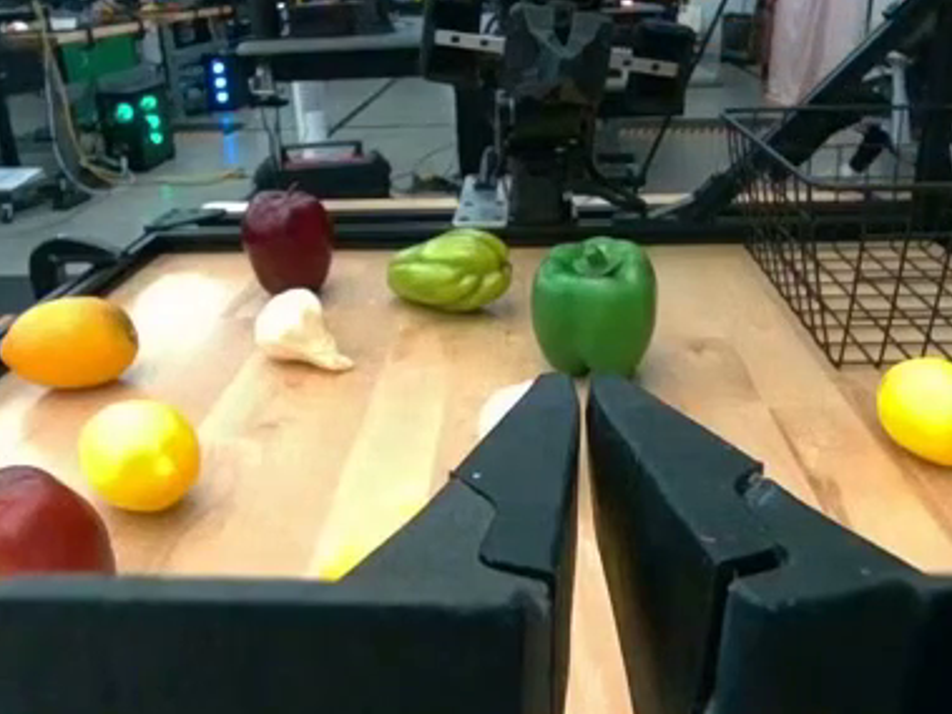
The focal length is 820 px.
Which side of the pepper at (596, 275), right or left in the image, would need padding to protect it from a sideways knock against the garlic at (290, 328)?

left

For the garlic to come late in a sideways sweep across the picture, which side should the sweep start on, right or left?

right

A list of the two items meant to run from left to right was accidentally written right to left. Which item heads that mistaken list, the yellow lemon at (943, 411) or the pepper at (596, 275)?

the yellow lemon

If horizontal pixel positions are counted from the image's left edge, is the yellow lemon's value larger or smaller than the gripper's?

larger

